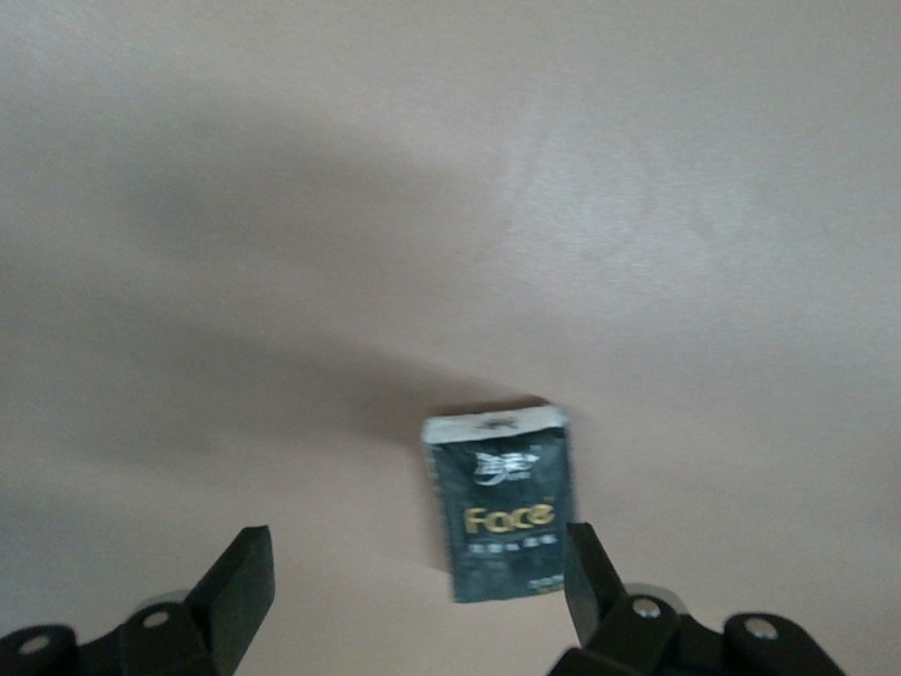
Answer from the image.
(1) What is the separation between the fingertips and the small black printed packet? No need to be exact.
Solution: 4 centimeters.
